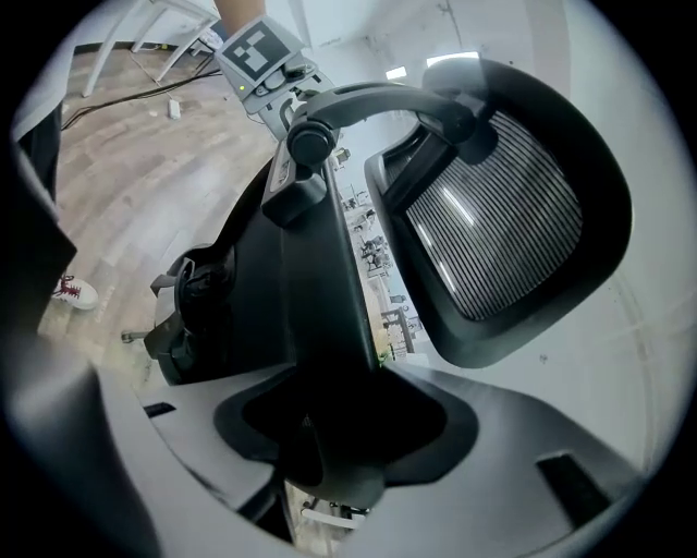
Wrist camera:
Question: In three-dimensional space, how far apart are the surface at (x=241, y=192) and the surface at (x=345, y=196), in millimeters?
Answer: 5926 millimeters

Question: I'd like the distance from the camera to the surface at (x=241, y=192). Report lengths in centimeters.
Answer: 129.7 centimeters

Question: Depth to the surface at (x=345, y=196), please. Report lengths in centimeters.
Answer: 655.1 centimeters

